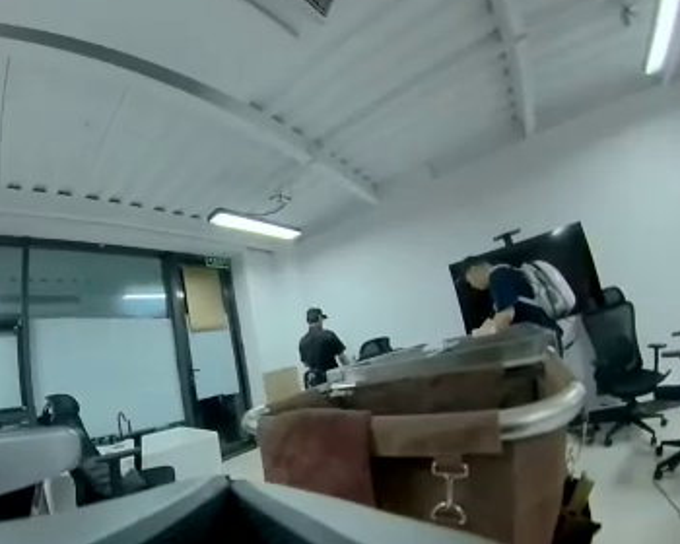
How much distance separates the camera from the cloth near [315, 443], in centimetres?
27.9cm.
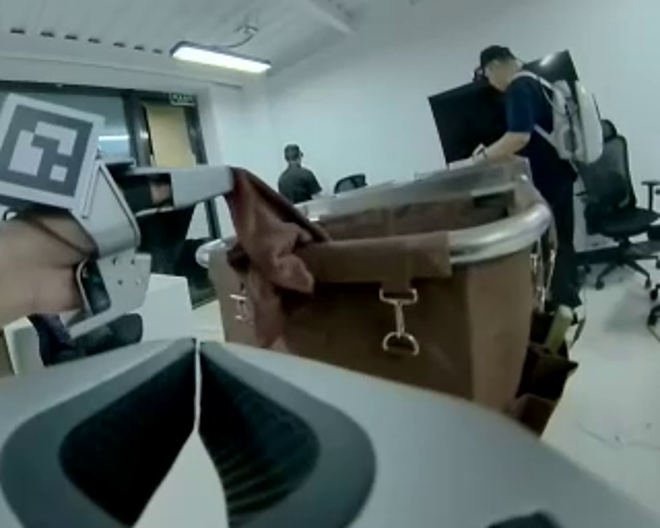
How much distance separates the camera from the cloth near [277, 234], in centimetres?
27.2cm.
